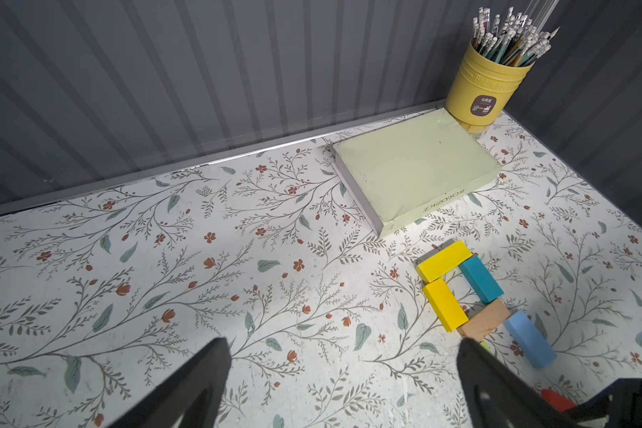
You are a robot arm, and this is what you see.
Suppose you drive the end effector forward by 190mm. Would you still come up short of the light blue block at (538, 351)? no
What is the separation between the fingertips and the tan block at (493, 315) (millimeters)? 317mm
distance left right from fingers to the light blue block at (538, 351) (millimeters)? right 250mm
